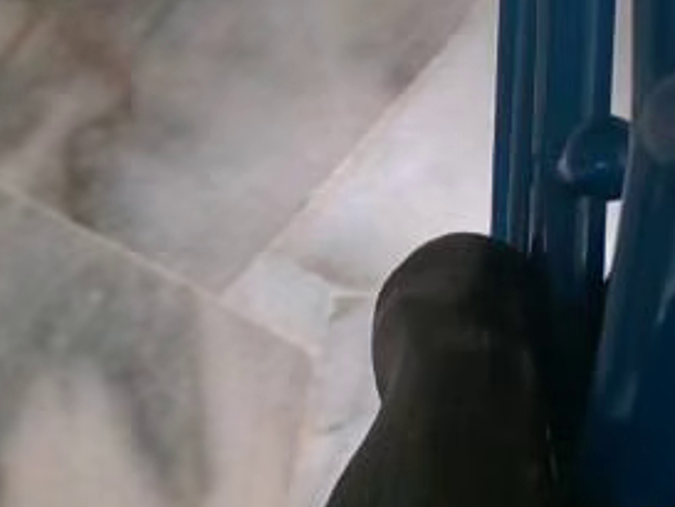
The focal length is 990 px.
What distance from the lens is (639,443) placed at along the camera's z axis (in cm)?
6.3

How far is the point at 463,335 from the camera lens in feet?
0.25

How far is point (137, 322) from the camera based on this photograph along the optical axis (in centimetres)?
66.6

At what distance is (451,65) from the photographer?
58.2 centimetres

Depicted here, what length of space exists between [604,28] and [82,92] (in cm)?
58.0

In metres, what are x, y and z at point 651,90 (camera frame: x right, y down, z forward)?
(0.020, -0.010, 0.062)

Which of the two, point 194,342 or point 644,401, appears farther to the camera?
point 194,342

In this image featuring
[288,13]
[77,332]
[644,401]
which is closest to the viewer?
[644,401]

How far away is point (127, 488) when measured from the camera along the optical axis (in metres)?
0.69

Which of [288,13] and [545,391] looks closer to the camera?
[545,391]

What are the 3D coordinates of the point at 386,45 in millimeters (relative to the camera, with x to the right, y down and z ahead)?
(30, -123, 587)

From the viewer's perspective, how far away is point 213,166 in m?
0.63

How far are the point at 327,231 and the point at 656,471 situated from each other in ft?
1.84

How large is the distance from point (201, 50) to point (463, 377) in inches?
22.25

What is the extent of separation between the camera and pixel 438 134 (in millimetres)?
594

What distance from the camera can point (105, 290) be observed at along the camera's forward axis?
26.18 inches

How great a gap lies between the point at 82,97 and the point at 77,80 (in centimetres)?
1.1

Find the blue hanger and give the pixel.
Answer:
[644,65]
